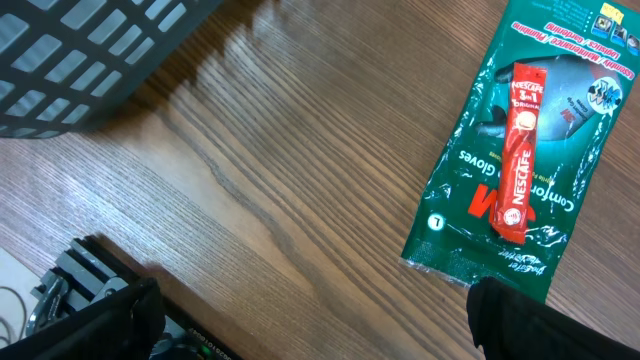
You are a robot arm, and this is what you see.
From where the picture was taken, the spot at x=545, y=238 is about 28.2 centimetres away.
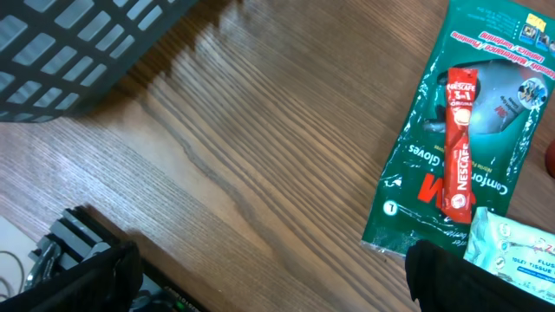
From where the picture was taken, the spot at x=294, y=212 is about 29.8 centimetres away.
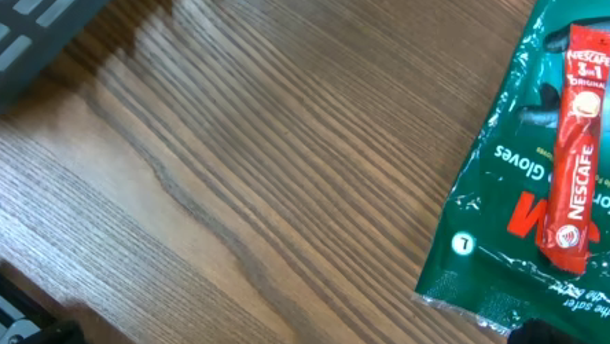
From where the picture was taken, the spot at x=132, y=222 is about 29.7 centimetres away.
